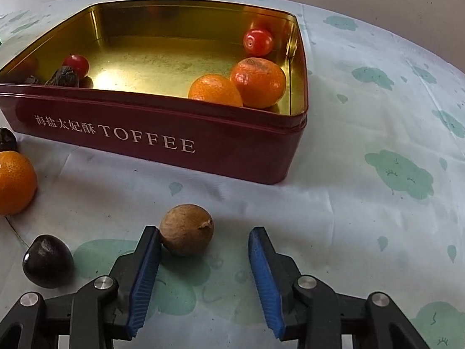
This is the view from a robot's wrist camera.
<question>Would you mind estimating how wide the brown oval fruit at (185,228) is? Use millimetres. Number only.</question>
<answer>25</answer>
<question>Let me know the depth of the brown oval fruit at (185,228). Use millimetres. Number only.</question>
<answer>112</answer>
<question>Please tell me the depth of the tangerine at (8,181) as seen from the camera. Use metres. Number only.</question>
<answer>0.118</answer>
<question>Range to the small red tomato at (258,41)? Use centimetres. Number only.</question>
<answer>22.8</answer>
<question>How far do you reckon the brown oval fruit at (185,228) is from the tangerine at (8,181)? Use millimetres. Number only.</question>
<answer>106</answer>
